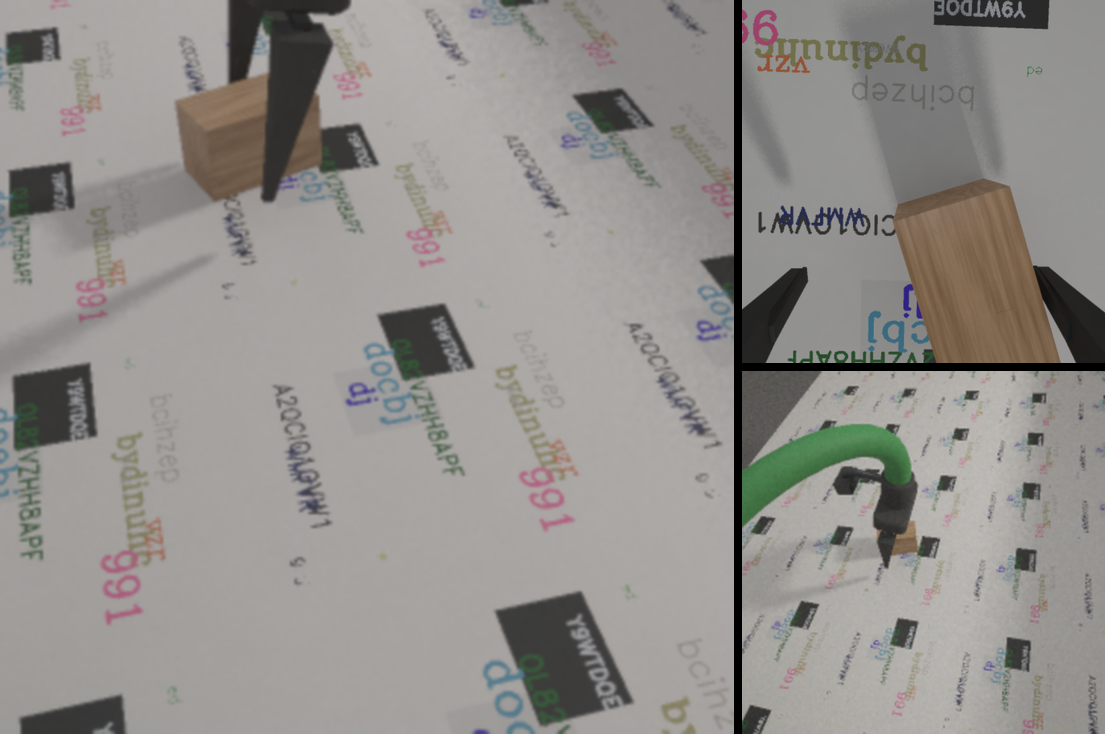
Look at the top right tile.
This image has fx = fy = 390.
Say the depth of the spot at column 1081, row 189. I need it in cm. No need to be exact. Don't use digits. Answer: nineteen centimetres
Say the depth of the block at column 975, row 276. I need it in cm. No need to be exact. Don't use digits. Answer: fourteen centimetres
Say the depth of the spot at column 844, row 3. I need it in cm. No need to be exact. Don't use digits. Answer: eighteen centimetres
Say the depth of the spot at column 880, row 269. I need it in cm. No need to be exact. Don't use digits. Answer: nineteen centimetres
